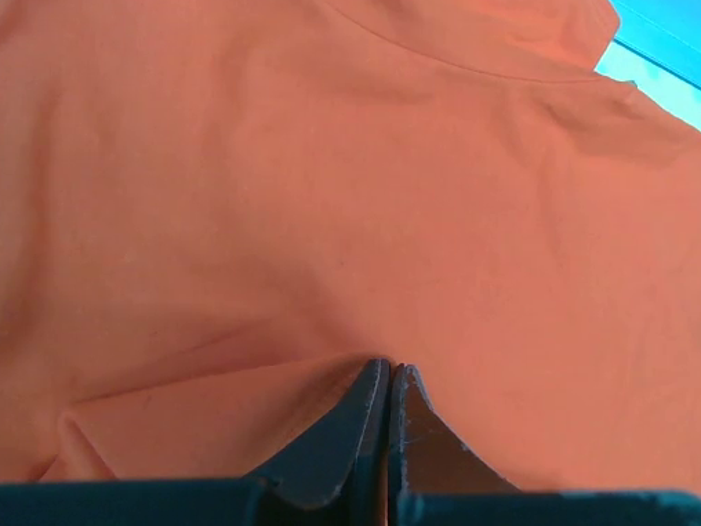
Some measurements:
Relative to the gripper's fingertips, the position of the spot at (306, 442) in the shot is lower.
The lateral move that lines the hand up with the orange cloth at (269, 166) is 5cm to the left.
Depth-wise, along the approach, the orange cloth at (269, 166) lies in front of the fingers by 10cm.
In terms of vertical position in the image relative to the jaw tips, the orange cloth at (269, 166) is further up.
